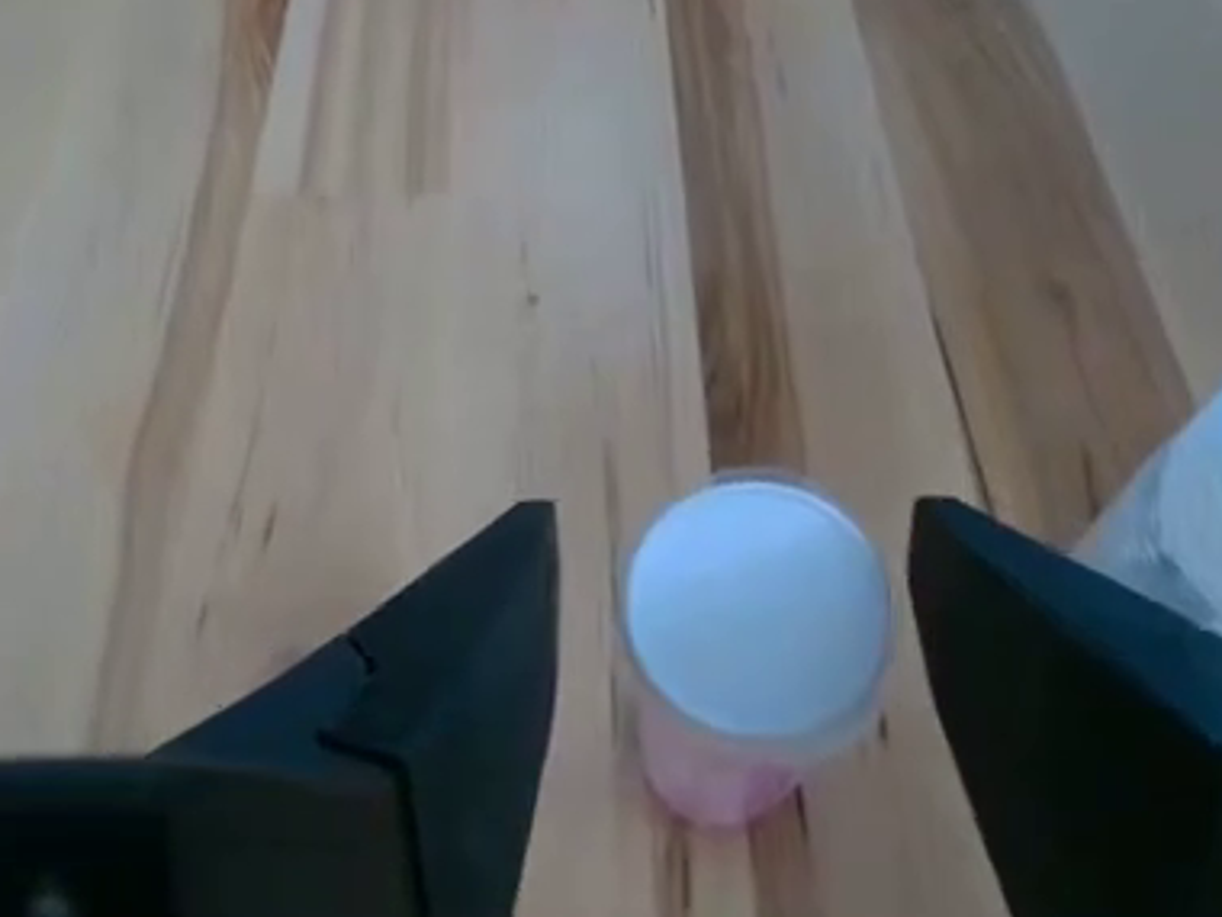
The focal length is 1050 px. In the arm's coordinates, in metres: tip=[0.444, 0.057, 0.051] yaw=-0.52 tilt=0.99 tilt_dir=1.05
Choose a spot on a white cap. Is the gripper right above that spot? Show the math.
White cap: at (757, 596)
Where the gripper would land: (756, 543)
Error right in the image ≈ -0.001 m
Error up in the image ≈ -0.009 m
Image right, in the arm's axes = (cos(yaw), sin(yaw)) = (cos(-0.52), sin(-0.52)) = (0.868, -0.497)
Image up, in the arm's axes = (-sin(yaw), cos(yaw)) = (0.497, 0.868)
Move = error right × image right + error up × image up = -0.001 × (0.868, -0.497) + (-0.009) × (0.497, 0.868) = (-0.005, -0.007) m
Target = tip + move = (0.444, 0.057) + (-0.005, -0.007) = (0.439, 0.050) m
Length of the move = √((-0.005)² + (-0.007)²) = 0.009 m
Lined up (within 0.02 m)? 0.009 < 0.02, so yes
